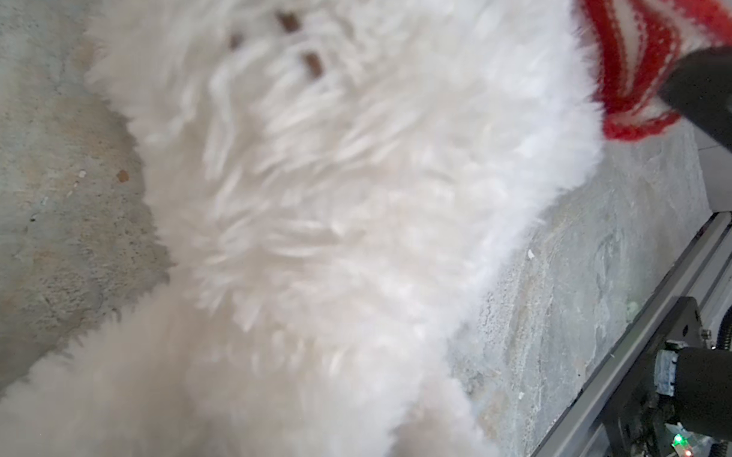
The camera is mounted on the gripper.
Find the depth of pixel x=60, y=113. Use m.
0.113 metres.
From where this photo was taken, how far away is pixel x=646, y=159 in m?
0.440 metres.
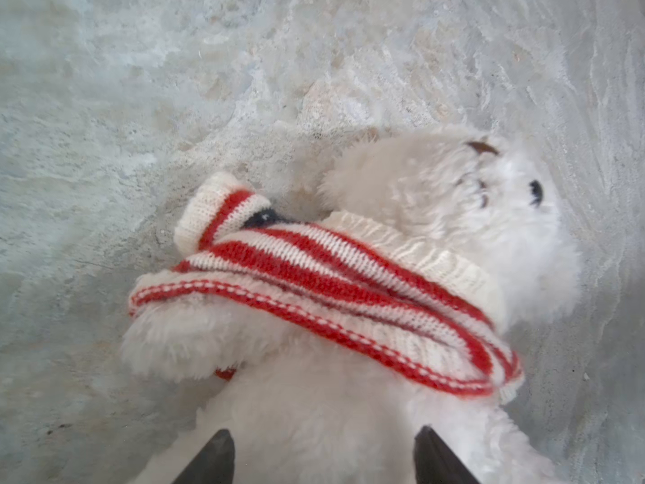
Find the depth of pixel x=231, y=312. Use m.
0.109 metres.
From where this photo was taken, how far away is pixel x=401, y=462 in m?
0.090 metres.
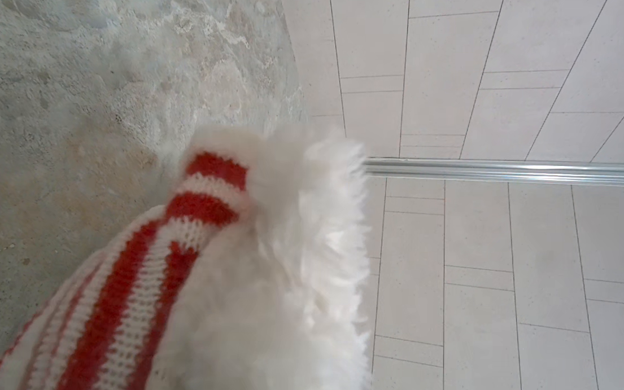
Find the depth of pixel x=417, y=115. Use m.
0.826 metres.
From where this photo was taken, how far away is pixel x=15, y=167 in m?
0.182 metres.
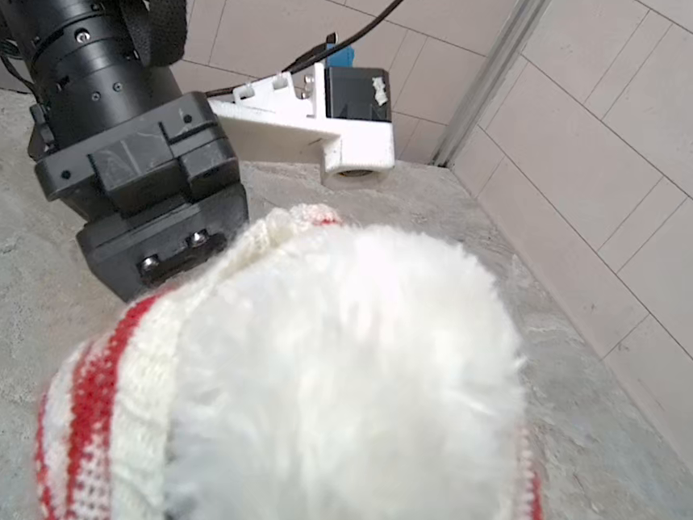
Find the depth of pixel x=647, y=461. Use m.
0.597 metres.
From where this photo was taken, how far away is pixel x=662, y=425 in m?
0.665 metres.
